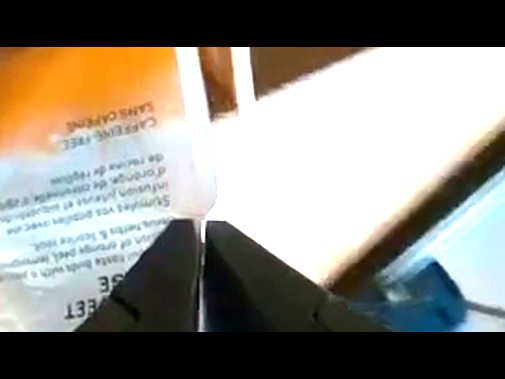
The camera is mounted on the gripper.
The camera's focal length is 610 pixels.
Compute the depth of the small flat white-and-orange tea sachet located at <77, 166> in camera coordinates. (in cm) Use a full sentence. In this image, the depth of the small flat white-and-orange tea sachet located at <77, 166> is roughly 12 centimeters.
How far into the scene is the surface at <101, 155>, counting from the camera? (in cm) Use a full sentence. From the viewpoint of this photo, the surface at <101, 155> is 12 centimeters away.
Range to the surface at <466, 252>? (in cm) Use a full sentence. The distance from the camera to the surface at <466, 252> comes out to 270 centimeters.
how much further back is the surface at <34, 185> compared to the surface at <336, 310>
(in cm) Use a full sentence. Along the depth axis, the surface at <34, 185> lies beyond the surface at <336, 310> by 5 centimeters.
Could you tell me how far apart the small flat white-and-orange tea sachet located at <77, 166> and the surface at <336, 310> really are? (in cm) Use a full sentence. distance from the small flat white-and-orange tea sachet located at <77, 166> to the surface at <336, 310> is roughly 7 centimeters
